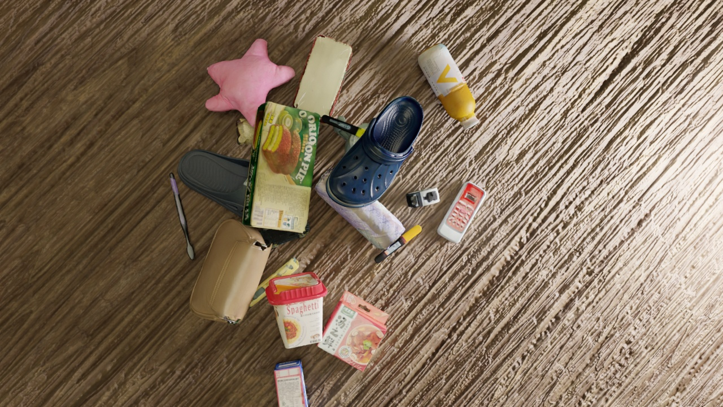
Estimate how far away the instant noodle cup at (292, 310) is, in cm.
105.0
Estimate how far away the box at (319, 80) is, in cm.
108.2
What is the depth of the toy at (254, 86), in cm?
107.1
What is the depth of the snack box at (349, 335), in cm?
109.2
